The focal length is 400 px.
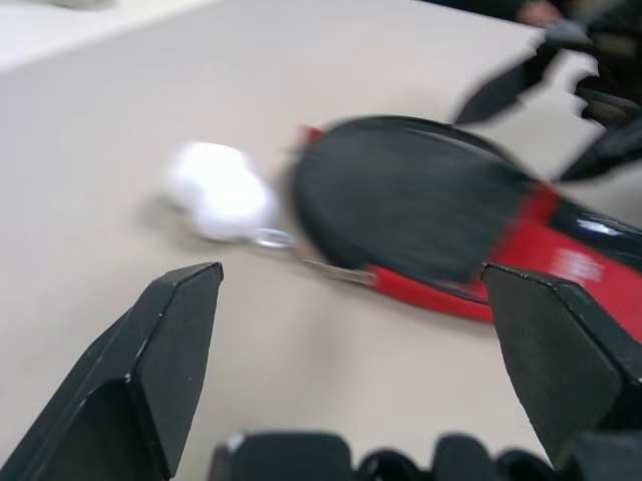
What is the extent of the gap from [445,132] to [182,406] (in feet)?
1.03

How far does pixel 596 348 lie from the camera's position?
0.06 m

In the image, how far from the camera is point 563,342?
0.07 m

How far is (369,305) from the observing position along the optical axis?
0.22 metres

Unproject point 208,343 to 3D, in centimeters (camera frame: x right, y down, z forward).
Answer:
(-2.6, 2.3, 9.2)

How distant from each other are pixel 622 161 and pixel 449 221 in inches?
3.68

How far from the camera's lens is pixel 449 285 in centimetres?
20.6

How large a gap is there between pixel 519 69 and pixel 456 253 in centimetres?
12.0

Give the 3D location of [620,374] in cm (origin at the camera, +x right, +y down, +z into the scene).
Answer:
(4.5, 2.0, 6.0)

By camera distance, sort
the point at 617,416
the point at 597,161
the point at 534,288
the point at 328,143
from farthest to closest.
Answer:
the point at 328,143
the point at 597,161
the point at 534,288
the point at 617,416

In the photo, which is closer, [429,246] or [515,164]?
[429,246]

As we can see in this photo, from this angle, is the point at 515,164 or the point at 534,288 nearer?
the point at 534,288

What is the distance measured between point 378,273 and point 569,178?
0.333 feet

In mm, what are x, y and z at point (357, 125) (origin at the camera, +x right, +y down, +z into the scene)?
(29, -95, 326)

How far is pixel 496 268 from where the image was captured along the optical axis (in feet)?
0.33

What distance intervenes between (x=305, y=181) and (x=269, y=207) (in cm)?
3.7

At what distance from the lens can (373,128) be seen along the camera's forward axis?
1.069 ft

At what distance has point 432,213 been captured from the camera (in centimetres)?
25.4

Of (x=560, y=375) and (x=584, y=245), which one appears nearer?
(x=560, y=375)

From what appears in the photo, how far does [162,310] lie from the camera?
0.07 metres

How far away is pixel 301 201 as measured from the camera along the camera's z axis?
24.6 centimetres

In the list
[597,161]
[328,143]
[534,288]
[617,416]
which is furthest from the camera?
[328,143]
